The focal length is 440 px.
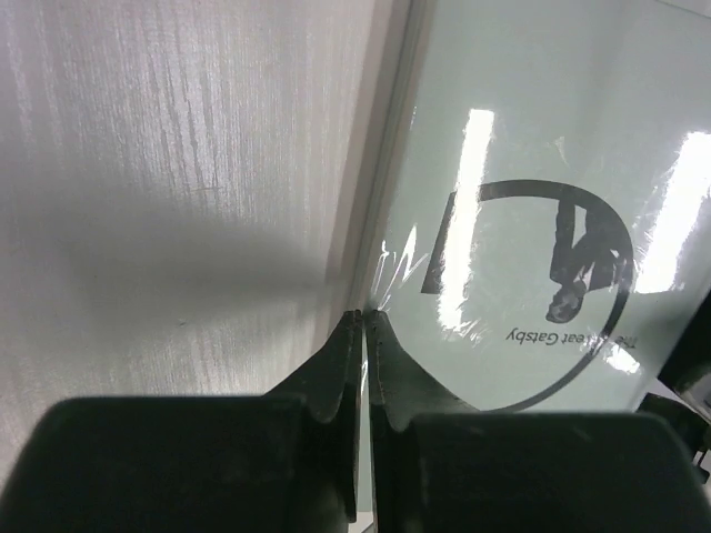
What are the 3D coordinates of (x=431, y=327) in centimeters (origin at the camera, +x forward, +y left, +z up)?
(15.8, -2.6, -2.2)

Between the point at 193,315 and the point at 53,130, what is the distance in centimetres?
5.5

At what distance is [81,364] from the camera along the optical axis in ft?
0.33

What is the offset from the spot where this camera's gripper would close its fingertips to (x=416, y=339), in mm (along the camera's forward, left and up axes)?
(9, -19, -7)

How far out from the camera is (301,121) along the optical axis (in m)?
0.11

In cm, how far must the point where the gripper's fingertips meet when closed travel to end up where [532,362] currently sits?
8.3

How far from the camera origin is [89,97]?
0.08m

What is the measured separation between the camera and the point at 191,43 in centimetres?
8.6

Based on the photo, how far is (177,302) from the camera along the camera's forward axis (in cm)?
11.0

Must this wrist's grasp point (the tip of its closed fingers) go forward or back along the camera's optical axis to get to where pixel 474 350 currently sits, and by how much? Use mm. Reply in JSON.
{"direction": "forward", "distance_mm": 20}

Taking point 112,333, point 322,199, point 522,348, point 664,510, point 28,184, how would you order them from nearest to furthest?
point 664,510
point 28,184
point 112,333
point 322,199
point 522,348

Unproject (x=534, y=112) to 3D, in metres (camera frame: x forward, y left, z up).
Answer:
(0.136, -0.055, 0.049)

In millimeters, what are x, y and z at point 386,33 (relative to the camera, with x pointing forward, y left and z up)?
(116, -7, 63)

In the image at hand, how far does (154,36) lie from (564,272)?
0.15 m

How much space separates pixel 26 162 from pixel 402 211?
0.311ft

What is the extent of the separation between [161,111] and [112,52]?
13mm

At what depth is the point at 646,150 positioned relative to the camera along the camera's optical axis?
155mm

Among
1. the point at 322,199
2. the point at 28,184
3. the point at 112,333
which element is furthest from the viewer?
the point at 322,199

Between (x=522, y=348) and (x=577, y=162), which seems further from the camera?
(x=522, y=348)

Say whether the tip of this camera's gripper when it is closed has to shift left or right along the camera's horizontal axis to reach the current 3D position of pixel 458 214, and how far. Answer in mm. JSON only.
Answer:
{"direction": "right", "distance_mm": 31}

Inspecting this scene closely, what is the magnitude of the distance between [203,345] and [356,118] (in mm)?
78

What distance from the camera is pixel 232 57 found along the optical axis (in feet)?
0.30

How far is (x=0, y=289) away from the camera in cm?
8.2

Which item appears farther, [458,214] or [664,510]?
[458,214]

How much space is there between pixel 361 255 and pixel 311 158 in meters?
0.04

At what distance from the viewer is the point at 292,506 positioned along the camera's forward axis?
0.04m

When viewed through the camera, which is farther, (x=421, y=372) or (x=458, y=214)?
(x=458, y=214)
